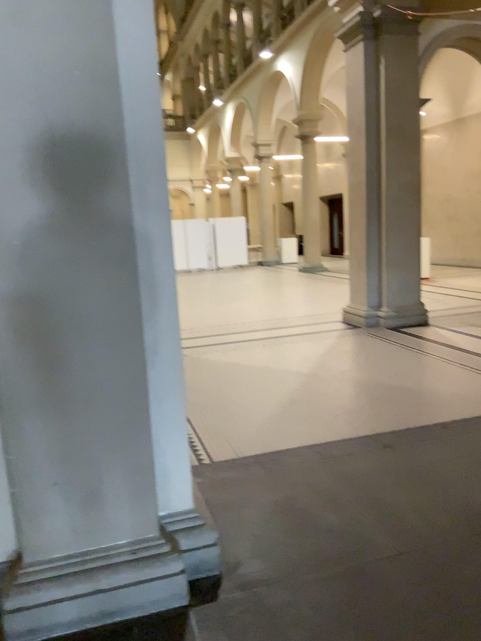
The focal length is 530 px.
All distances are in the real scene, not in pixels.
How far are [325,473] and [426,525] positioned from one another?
2.46 ft

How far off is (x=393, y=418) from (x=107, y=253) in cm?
287

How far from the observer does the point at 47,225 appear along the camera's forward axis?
1.97 meters

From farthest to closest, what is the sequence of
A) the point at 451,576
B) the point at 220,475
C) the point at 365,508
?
1. the point at 220,475
2. the point at 365,508
3. the point at 451,576

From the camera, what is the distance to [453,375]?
4953 millimetres

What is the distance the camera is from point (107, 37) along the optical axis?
1.95 meters

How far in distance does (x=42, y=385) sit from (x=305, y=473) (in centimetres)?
187

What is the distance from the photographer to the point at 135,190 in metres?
2.16

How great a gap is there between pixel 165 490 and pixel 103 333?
0.80 m

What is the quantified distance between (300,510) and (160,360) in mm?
1238

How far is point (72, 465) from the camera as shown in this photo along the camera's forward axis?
2.12m

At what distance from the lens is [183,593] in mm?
2244

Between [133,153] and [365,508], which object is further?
[365,508]

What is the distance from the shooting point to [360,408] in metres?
4.38

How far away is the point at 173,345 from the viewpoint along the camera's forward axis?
239cm

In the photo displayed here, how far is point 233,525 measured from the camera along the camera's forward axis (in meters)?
2.78

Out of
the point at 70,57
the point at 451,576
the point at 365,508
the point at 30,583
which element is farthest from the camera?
the point at 365,508

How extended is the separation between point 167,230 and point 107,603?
5.05ft

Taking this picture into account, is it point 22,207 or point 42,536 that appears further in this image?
point 42,536

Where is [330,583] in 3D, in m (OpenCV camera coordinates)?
(0.39, 1.17, 2.30)

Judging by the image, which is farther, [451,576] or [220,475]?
[220,475]

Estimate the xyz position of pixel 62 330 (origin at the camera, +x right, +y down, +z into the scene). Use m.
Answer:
(-0.67, 0.07, 2.04)

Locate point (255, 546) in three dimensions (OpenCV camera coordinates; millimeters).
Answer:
(78, 1135, 2602)
